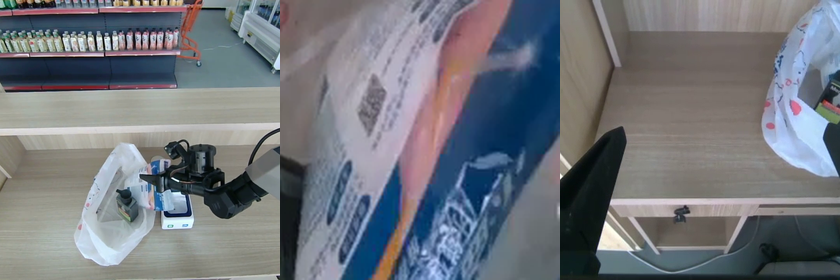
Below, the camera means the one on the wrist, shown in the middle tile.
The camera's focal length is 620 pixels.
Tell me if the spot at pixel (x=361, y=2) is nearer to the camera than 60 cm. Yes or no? Yes.
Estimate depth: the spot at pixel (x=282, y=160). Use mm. It's roughly 229 mm from the lens.
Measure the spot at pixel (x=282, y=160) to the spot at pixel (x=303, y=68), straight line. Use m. I get 0.05 m.
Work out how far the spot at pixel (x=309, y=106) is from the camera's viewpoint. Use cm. The spot at pixel (x=309, y=106) sits about 26 cm away.
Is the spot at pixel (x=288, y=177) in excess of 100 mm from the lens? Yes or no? Yes.
